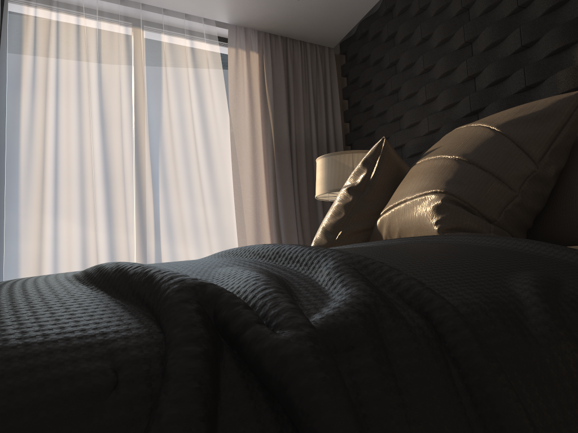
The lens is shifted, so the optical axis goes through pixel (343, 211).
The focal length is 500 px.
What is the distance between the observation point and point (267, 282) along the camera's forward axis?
1.09 ft

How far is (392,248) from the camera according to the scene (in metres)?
0.62

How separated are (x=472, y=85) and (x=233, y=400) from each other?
2726mm

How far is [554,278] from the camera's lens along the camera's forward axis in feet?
1.43

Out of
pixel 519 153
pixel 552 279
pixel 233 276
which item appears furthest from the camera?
pixel 519 153

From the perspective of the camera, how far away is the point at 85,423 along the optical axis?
0.74 ft

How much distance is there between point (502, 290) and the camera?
1.31 feet

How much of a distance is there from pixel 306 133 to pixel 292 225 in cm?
82

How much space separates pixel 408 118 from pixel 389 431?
310cm

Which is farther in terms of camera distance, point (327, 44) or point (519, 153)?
point (327, 44)

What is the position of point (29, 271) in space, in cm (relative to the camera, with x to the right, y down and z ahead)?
(-184, 35, 291)

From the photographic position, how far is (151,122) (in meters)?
3.48

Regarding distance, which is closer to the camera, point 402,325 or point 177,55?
point 402,325

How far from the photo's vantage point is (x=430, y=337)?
1.05 feet

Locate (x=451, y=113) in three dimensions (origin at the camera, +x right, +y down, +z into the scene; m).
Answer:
(0.63, -0.57, 2.91)

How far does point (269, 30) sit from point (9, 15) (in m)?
1.74

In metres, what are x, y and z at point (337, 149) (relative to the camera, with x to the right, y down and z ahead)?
(-0.05, -0.53, 4.22)

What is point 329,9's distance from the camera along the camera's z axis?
368 centimetres

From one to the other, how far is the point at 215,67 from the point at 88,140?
1104 millimetres

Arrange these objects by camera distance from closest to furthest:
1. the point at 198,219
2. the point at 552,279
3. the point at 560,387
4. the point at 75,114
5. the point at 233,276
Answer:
the point at 560,387 < the point at 233,276 < the point at 552,279 < the point at 75,114 < the point at 198,219

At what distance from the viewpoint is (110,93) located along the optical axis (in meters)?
3.27

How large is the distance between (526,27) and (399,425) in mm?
2432
